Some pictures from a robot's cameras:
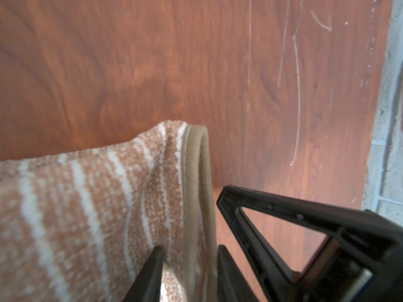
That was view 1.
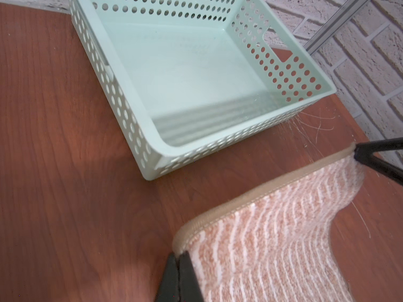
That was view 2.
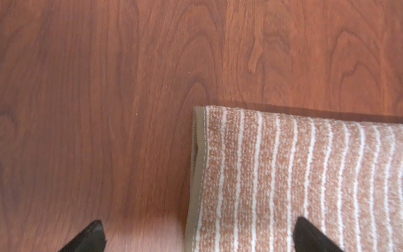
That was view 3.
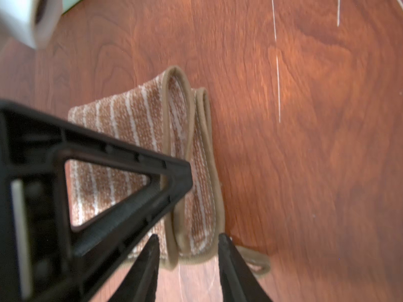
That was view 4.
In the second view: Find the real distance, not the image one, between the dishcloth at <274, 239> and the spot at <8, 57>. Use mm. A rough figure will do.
roughly 333 mm
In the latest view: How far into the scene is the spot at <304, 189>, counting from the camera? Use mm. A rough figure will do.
Approximately 138 mm.
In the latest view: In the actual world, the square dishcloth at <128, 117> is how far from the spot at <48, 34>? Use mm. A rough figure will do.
Straight line: 74 mm.
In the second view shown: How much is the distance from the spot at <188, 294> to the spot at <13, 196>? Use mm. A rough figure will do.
approx 163 mm
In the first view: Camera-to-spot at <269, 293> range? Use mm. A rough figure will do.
Around 98 mm.
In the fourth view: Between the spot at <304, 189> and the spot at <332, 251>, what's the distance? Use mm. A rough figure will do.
My estimate is 43 mm.
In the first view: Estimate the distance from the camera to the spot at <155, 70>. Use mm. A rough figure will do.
Roughly 108 mm from the viewpoint.
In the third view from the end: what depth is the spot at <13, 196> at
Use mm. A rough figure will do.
129 mm or so.
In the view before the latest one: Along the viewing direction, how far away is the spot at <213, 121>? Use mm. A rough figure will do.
I'd say 145 mm.
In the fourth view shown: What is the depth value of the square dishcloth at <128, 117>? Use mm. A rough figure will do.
Roughly 154 mm from the viewpoint.
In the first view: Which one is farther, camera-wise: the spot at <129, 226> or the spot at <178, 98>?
The spot at <178, 98> is the farther one.
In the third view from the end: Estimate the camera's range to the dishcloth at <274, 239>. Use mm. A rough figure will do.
185 mm, roughly.
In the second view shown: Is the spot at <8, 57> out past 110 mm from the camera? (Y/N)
Y
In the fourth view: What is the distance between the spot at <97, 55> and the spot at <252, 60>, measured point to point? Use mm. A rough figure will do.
Straight line: 230 mm.
